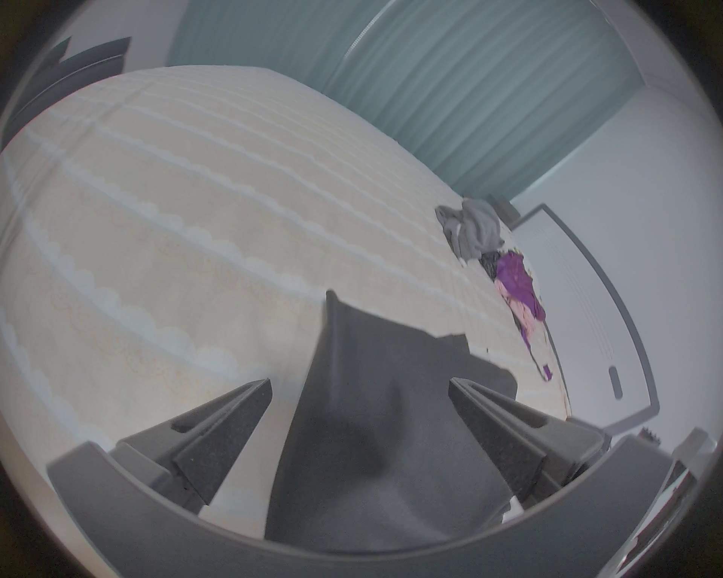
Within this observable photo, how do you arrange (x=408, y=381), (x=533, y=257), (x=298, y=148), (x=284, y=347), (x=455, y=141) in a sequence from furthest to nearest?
1. (x=455, y=141)
2. (x=533, y=257)
3. (x=298, y=148)
4. (x=408, y=381)
5. (x=284, y=347)

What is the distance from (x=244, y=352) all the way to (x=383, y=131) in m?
1.555

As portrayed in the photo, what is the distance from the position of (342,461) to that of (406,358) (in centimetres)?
9.8

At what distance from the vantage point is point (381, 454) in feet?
0.349

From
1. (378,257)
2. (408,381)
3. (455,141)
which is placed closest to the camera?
(408,381)

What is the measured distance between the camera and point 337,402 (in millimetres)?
115

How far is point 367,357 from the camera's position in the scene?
0.481 feet

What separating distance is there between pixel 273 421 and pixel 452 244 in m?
0.454

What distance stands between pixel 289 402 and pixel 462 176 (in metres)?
1.767

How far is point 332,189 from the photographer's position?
0.260 meters

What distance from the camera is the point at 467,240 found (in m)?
0.389

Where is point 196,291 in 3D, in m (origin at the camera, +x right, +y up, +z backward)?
(-0.110, -0.001, -0.107)

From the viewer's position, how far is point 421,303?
0.795 ft

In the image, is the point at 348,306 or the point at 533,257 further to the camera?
the point at 533,257

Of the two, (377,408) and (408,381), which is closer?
(377,408)

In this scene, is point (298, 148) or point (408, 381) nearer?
point (408, 381)

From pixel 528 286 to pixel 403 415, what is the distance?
614 millimetres

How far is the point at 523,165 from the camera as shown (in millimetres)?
1107

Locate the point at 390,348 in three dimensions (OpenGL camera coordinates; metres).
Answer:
(0.025, -0.050, -0.162)

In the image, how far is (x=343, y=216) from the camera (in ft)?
0.787

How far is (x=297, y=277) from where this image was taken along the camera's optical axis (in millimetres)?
159

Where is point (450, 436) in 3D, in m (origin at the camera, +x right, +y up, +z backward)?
(0.081, -0.132, -0.139)

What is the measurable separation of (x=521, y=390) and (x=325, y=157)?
0.602 metres
